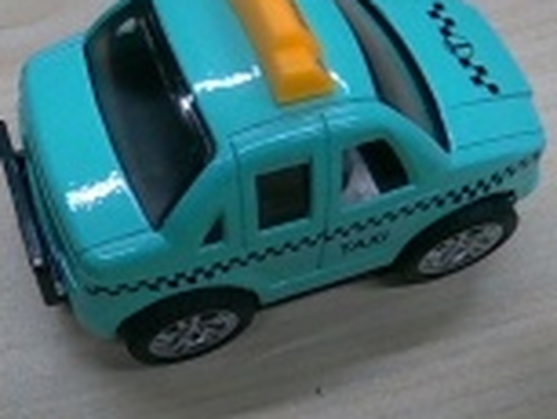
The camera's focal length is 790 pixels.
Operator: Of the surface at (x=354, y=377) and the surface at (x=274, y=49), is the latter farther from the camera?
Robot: No
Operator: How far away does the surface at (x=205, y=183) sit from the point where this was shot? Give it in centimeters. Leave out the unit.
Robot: 8.3
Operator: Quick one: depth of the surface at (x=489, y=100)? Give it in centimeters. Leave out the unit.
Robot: 10.0
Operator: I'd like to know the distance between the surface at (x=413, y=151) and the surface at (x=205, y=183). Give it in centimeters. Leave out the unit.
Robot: 2.4
